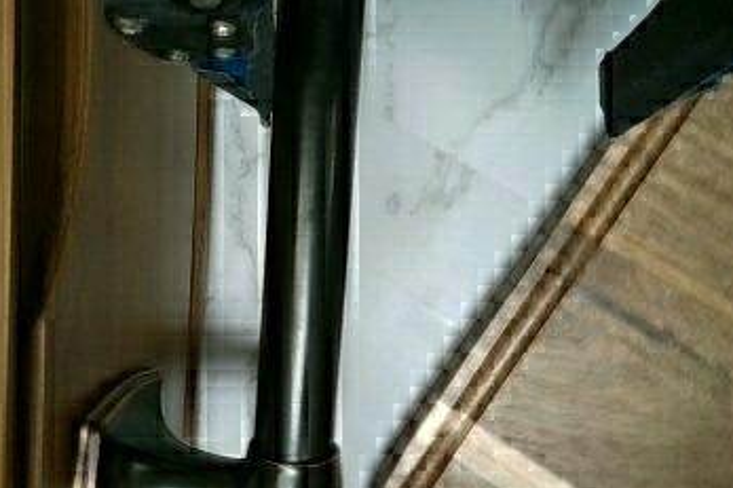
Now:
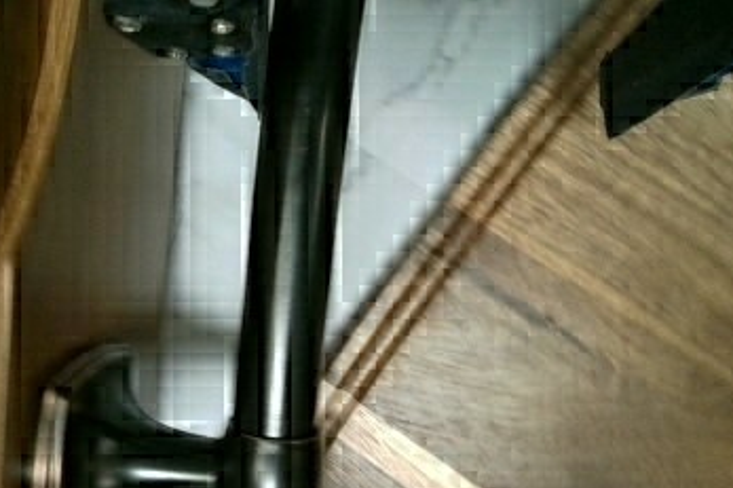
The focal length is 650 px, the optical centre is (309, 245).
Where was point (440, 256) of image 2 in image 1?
[555, 274]
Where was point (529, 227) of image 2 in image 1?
[646, 241]
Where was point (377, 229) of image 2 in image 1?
[481, 245]
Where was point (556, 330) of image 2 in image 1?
[676, 346]
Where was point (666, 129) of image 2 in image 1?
out of view
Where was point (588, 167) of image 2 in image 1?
[707, 179]
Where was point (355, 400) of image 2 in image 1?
[472, 419]
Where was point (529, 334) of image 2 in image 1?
[648, 351]
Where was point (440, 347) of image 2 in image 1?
[557, 366]
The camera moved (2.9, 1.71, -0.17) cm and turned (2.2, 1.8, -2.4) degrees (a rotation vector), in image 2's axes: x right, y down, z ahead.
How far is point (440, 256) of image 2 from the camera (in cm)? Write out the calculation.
In image 1: (555, 274)
Lens distortion: small
With the camera's turn undone = (555, 274) rotated by (-2.2, -1.8, 2.4) degrees = (531, 308)
Disparity in x = 531 - 440 = 91 px
Pixels from centre = 531 - 309 = 222 px
Depth = (focal length * move right - pixels from centre * move ahead) / disparity = (650 * 2.9 - 222 * (-0.17)) / 91 = (1885 - (-37.74)) / 91 = 1922.74 / 91 = 21.1 cm
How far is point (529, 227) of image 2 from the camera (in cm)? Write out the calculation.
In image 1: (646, 241)
Lens distortion: small
With the camera's turn undone = (646, 241) rotated by (-2.2, -1.8, 2.4) degrees = (620, 279)
Disparity in x = 620 - 529 = 91 px
Pixels from centre = 620 - 309 = 311 px
Depth = (focal length * move right - pixels from centre * move ahead) / disparity = (650 * 2.9 - 311 * (-0.17)) / 91 = (1885 - (-52.87)) / 91 = 1937.87 / 91 = 21.3 cm
